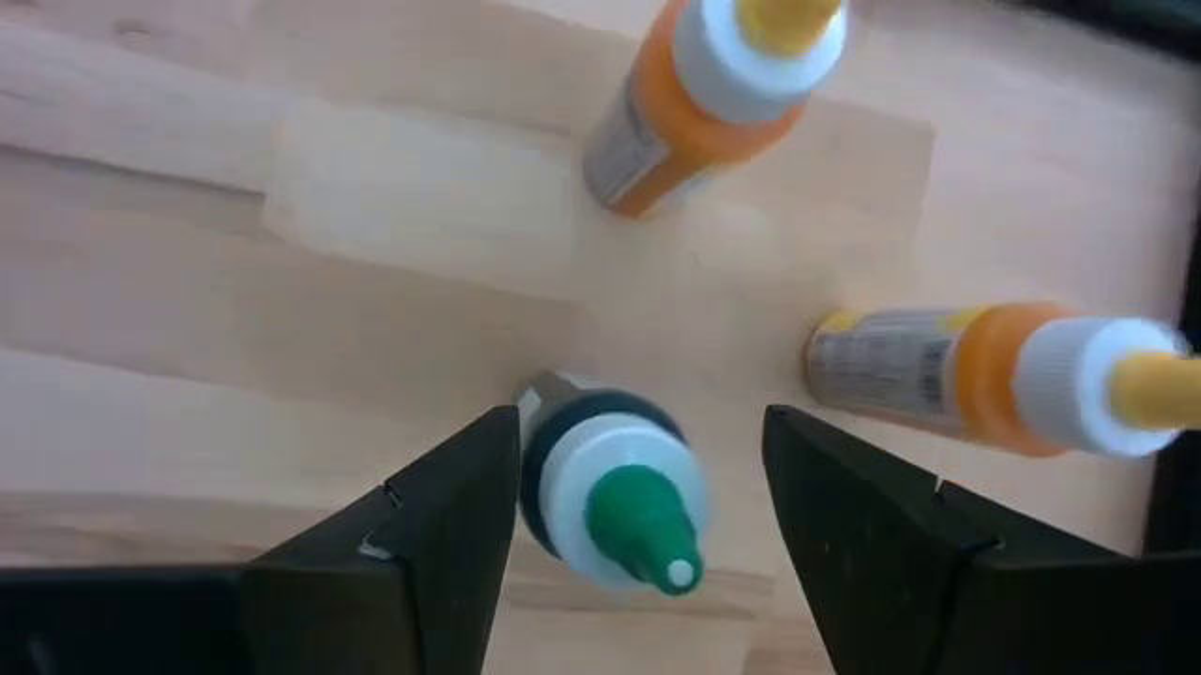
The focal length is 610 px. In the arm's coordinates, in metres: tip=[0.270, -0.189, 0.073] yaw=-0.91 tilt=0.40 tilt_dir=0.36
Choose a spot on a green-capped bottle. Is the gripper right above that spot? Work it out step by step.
Green-capped bottle: at (610, 492)
Where the gripper would land: (657, 437)
Error right in the image ≈ -0.010 m
Error up in the image ≈ -0.008 m
Image right, in the arm's axes = (cos(yaw), sin(yaw)) = (cos(-0.91), sin(-0.91)) = (0.614, -0.790)
Image up, in the arm's axes = (-sin(yaw), cos(yaw)) = (0.790, 0.614)
Move = error right × image right + error up × image up = -0.010 × (0.614, -0.790) + (-0.008) × (0.790, 0.614) = (-0.012, 0.003) m
New position = tip + move = (0.270, -0.189) + (-0.012, 0.003) = (0.258, -0.186) m
Distance to move = √((-0.012)² + 0.003²) = 0.012 m
Lined up (within 0.02 m)? 0.012 < 0.02, so yes
